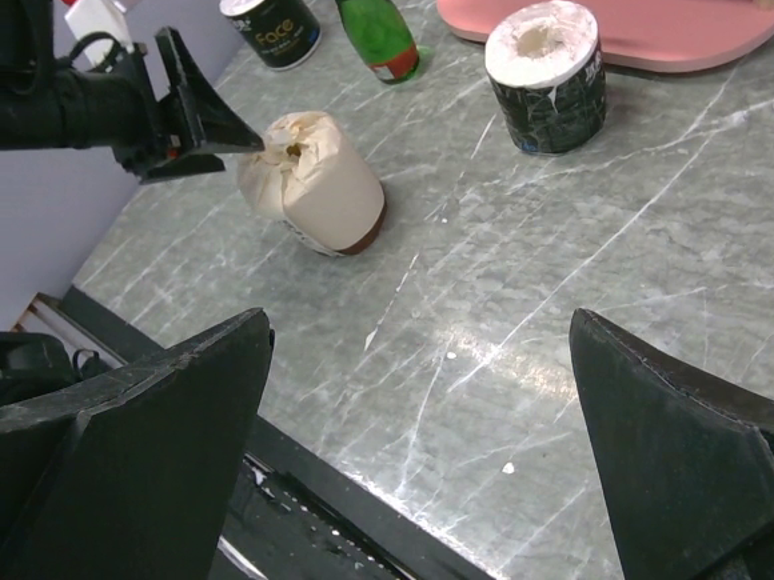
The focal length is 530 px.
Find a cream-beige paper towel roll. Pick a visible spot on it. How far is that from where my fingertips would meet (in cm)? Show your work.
Where the fingertips would meet: pixel (418, 322), depth ≈ 14.9 cm
Cream-beige paper towel roll: pixel (310, 180), depth ≈ 47.4 cm
Forward = object depth - fingertip depth = 47.4 - 14.9 = 32.5 cm
Right of the fingertips ≈ -11.0 cm
Down from the fingertips ≈ -8.8 cm
Straight-line distance = sqrt(forward^2 + right^2 + down^2) = sqrt(32.5^2 + (-11.0)^2 + (-8.8)^2) = 35.4 cm
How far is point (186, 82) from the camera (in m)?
0.418
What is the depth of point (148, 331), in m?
0.633
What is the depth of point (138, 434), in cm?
8.5
